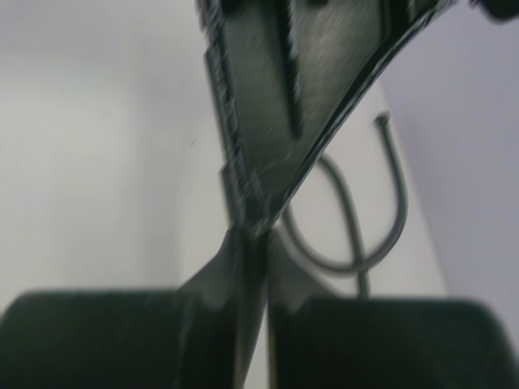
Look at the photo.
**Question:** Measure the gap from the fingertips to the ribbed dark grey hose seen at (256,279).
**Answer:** 0.9 inches

